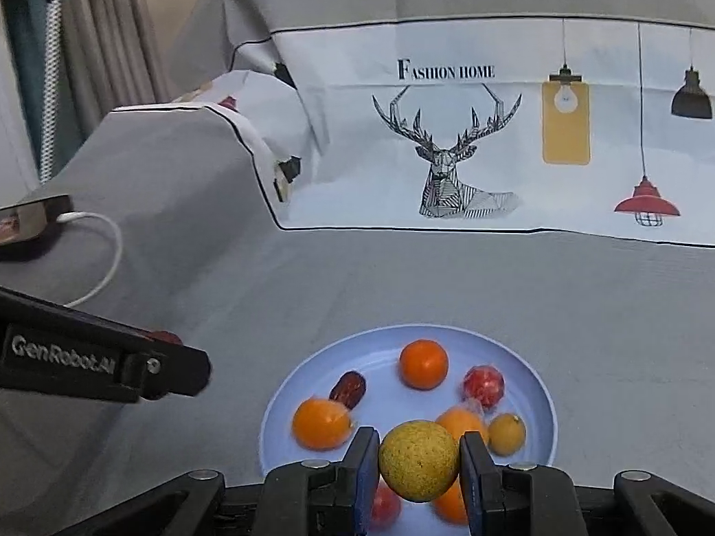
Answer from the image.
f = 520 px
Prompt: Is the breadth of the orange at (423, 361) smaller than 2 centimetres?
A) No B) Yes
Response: A

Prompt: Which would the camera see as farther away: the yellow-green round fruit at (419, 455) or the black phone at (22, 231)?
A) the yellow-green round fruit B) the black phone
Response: B

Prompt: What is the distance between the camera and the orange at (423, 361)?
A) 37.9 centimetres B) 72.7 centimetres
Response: A

